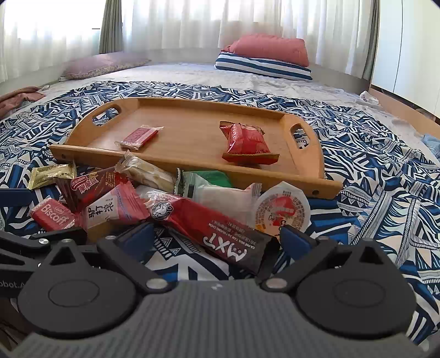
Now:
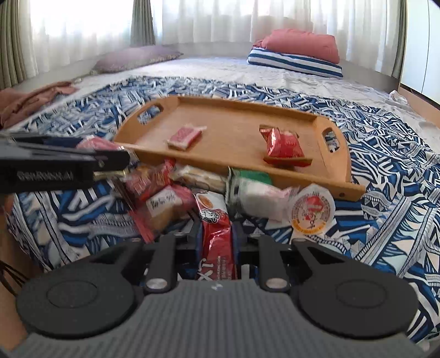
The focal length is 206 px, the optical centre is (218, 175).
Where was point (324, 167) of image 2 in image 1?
[293, 164]
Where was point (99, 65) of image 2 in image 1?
[68, 72]
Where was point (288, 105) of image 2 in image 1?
[254, 105]
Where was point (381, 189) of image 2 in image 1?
[359, 184]
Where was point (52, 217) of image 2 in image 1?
[2, 226]
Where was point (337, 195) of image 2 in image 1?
[310, 193]
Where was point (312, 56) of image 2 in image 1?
[281, 60]
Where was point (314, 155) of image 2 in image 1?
[282, 152]
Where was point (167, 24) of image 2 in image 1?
[136, 31]
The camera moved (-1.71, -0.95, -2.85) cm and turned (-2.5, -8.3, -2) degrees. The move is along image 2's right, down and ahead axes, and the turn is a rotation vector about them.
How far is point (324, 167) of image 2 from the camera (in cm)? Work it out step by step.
Same point in image 1: (293, 164)
Lens distortion: too large to triangulate
Depth by eye: about 27.0 cm
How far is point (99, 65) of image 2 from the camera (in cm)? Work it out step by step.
Same point in image 1: (68, 72)
Lens distortion: too large to triangulate
Depth by eye: about 120.4 cm
